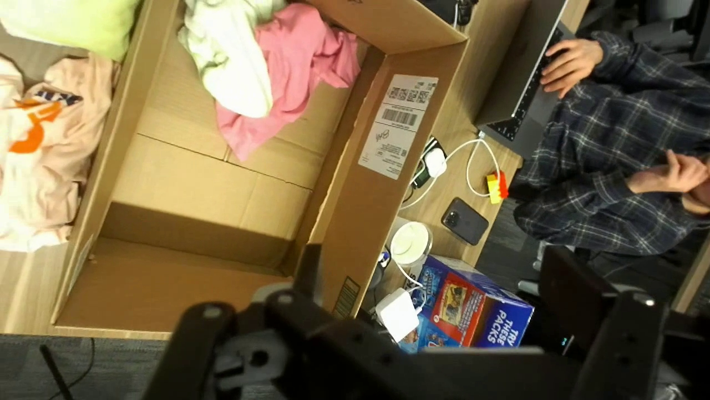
lens-to-surface at (629, 73) distance = 1.148 m
sensor-to-surface at (602, 218) distance = 1.052 m
distance between the surface at (254, 369) and the surface at (369, 247) = 0.473 m
